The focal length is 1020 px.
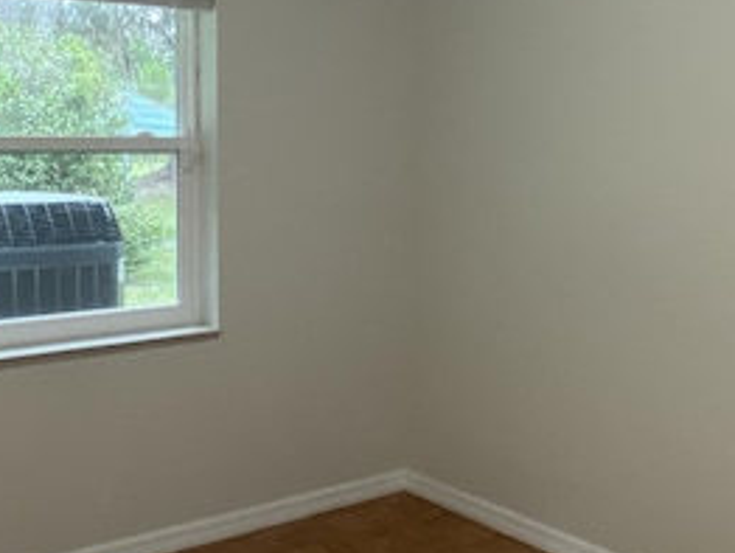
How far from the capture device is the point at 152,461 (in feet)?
10.3

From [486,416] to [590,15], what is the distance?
1.37 metres

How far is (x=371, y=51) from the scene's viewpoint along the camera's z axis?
3.53m

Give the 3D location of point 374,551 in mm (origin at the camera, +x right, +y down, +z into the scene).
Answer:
(11, 894, 3343)

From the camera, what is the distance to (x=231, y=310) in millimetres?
3284

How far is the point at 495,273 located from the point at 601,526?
87 centimetres

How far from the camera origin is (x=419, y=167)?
373cm

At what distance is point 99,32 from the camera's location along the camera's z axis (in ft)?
9.71

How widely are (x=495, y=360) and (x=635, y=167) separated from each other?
839 millimetres

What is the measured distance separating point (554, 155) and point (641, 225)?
1.23 feet

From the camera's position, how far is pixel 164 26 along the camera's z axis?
312cm

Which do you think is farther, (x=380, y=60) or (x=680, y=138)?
(x=380, y=60)

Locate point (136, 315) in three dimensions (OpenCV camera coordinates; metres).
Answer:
(-0.74, 0.12, 3.15)

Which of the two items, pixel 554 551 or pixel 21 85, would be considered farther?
pixel 554 551

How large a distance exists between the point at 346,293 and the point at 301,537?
2.79 feet

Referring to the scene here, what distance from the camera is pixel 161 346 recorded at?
3125mm

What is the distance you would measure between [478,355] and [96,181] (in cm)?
145

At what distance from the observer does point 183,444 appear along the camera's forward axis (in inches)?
127

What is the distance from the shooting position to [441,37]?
11.8 ft

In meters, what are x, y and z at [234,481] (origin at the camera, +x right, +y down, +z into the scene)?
(-0.45, 0.68, 3.37)

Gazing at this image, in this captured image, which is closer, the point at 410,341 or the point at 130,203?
the point at 130,203
